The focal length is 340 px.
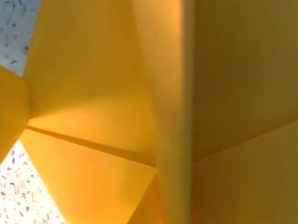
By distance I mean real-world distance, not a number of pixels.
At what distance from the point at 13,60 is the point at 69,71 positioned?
3.5 centimetres

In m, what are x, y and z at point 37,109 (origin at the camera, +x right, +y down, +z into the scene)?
(-0.042, -0.001, 0.126)

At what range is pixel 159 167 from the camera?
10.7 centimetres

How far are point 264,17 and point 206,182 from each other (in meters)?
0.049

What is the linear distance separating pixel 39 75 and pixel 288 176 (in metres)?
0.090

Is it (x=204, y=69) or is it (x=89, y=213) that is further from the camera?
(x=89, y=213)

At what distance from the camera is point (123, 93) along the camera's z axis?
0.370 feet

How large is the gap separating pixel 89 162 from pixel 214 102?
1.92 inches

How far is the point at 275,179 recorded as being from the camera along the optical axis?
0.097 m

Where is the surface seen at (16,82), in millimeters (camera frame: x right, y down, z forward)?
(-37, -8, 93)

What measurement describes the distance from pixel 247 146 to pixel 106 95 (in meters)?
0.047

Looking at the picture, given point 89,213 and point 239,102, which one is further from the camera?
point 89,213

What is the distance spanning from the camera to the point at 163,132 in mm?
105

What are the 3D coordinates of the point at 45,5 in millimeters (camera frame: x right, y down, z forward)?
(-38, -39, 123)

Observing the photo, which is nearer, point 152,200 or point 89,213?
point 152,200

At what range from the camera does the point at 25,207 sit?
144mm

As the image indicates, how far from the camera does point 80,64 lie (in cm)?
11.8

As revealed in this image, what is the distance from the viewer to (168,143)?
10.4 centimetres

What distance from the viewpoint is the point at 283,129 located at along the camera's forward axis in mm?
95

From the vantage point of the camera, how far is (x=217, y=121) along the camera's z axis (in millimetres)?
102

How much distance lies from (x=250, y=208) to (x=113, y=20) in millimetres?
72
